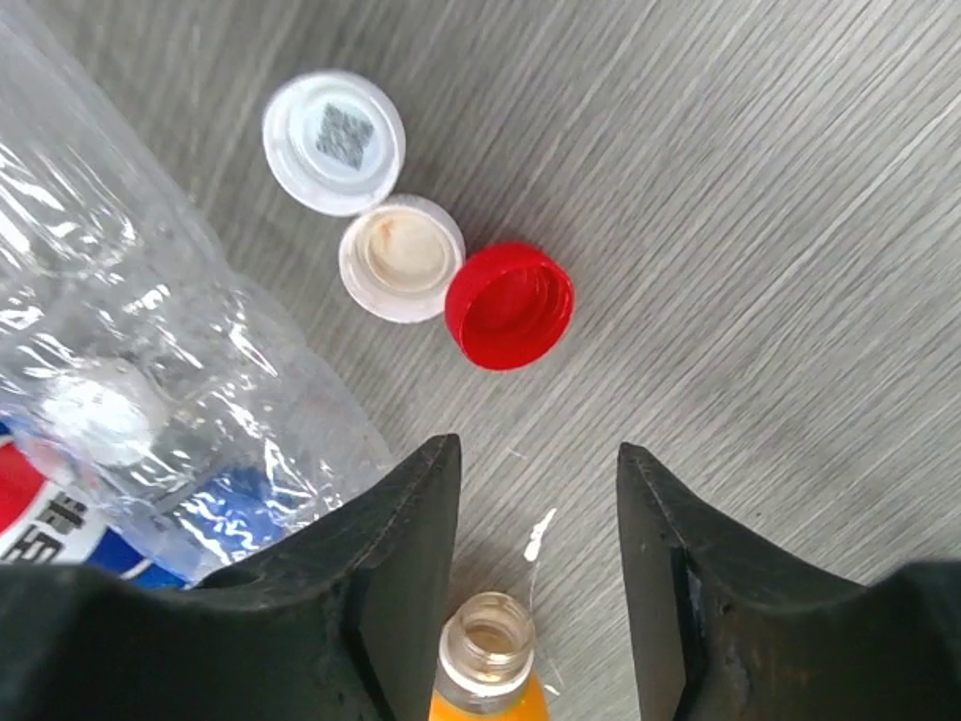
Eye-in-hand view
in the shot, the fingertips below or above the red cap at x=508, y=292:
Below
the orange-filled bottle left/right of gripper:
Left
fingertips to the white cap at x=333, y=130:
9.0 cm
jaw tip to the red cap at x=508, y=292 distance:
4.7 cm
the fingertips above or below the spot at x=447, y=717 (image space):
Above
